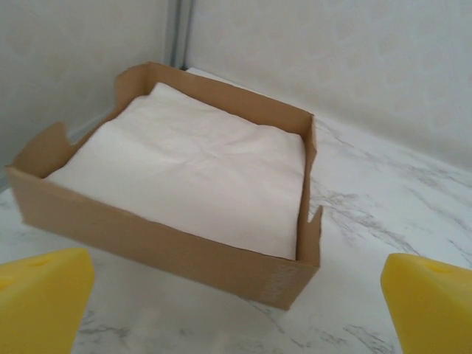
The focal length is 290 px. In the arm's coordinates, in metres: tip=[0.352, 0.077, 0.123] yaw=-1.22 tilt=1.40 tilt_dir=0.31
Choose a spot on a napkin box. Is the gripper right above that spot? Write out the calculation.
Napkin box: pixel (184, 169)
Where the gripper would land: below the image
Offset right in the image ≈ -0.029 m
Offset up in the image ≈ 0.144 m
Image right, in the arm's axes = (cos(yaw), sin(yaw)) = (cos(-1.22), sin(-1.22)) = (0.344, -0.939)
Image up, in the arm's axes = (-sin(yaw), cos(yaw)) = (0.939, 0.344)
Move = offset right * image right + offset up * image up = -0.029 * (0.344, -0.939) + 0.144 * (0.939, 0.344) = (0.125, 0.077) m
Target = tip + move = (0.352, 0.077) + (0.125, 0.077) = (0.477, 0.154) m
Distance to move = sqrt(0.125^2 + 0.077^2) = 0.147 m
Lined up (within 0.02 m)? 0.147 >= 0.02, so no
